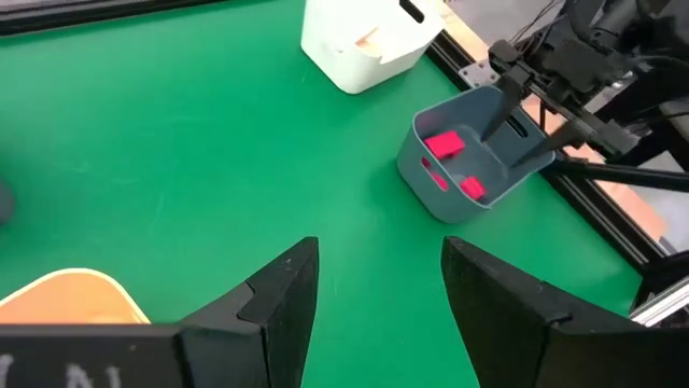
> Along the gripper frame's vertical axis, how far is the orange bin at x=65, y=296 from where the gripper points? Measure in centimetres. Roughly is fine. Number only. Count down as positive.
9
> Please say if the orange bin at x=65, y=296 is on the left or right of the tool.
left
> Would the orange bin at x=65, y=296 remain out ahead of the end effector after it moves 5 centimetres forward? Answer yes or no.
Yes.
